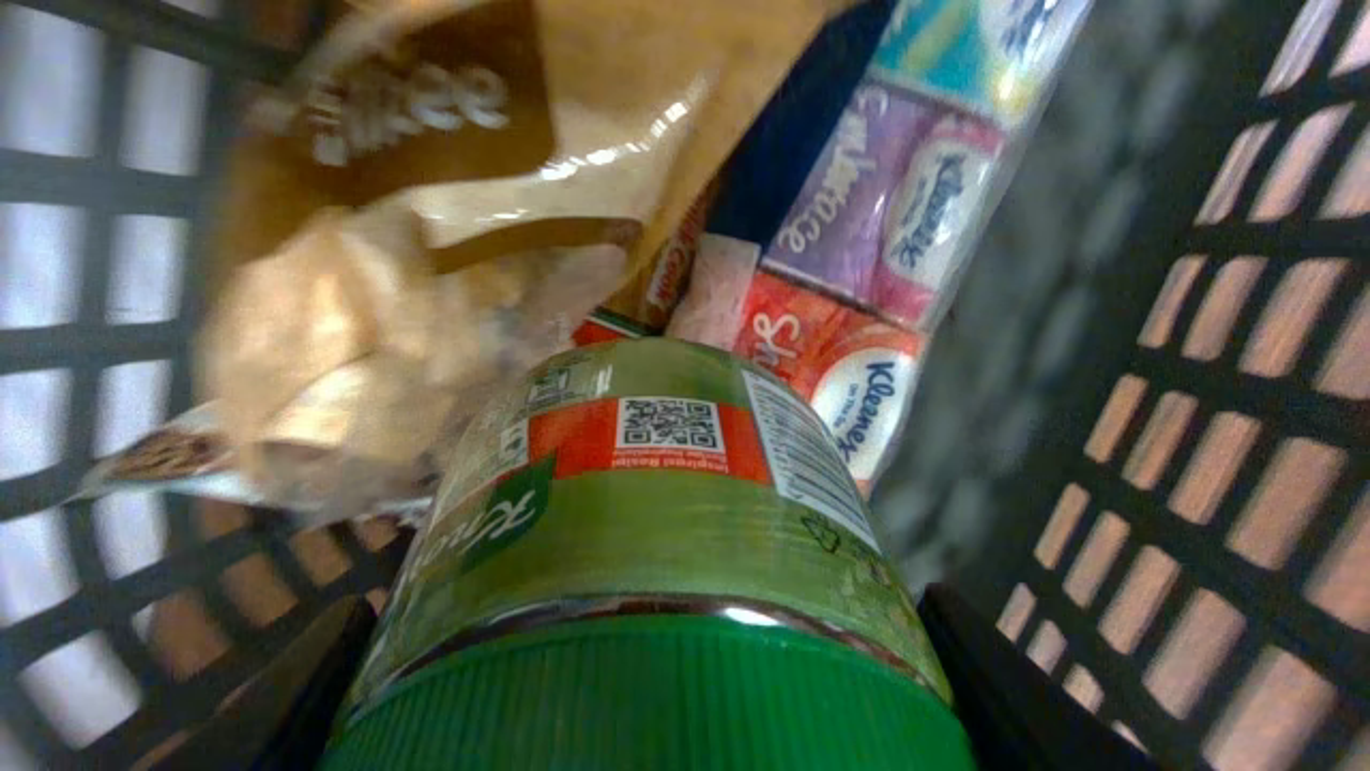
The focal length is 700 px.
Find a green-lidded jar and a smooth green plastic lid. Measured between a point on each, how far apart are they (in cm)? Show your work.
Green-lidded jar: pixel (649, 620), depth ≈ 6.0 cm
Smooth green plastic lid: pixel (630, 692), depth ≈ 5.6 cm
Offset in the image plane ≈ 0.5 cm
Depth offset = 6.0 − 5.6 = 0.4 cm
Straight-line distance = √(offset in the image plane² + depth offset²) = √(0.5² + 0.4²) = 0.6 cm
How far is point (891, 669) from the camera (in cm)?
6.6
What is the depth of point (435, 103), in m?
0.132
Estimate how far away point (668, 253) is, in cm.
20.4
